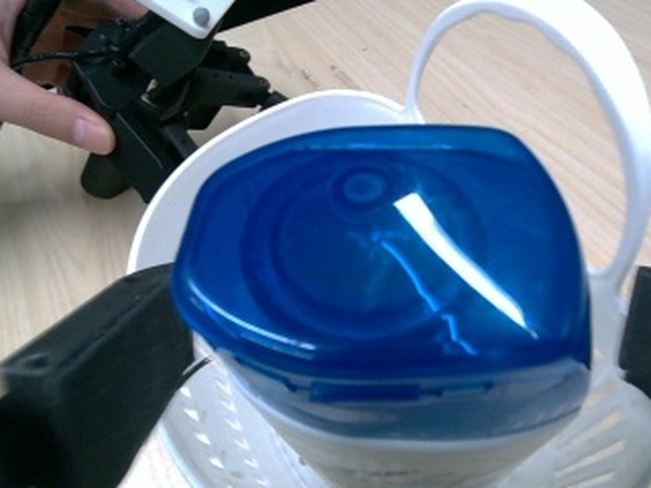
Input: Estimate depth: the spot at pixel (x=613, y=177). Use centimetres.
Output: About 25.7 cm
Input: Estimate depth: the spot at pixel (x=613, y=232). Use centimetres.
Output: About 23.4 cm
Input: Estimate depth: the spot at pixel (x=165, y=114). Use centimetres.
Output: About 22.1 cm
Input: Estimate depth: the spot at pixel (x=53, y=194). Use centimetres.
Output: About 31.5 cm
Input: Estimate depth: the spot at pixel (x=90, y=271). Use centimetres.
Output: About 27.0 cm
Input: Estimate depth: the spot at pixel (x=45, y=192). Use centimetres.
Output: About 31.7 cm
